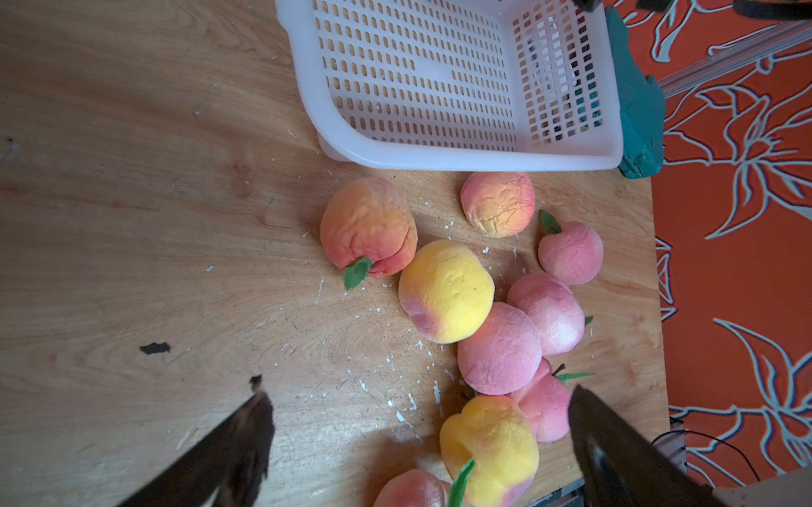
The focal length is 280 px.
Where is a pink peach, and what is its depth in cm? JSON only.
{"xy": [500, 354], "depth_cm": 23.6}
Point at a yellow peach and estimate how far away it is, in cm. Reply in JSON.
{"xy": [446, 284], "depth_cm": 21.3}
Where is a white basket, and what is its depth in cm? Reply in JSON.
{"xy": [438, 85], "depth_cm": 31.0}
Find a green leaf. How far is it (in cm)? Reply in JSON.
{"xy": [356, 271], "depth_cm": 20.5}
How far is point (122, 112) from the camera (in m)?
0.173
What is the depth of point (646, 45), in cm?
61.6
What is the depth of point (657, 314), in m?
0.590
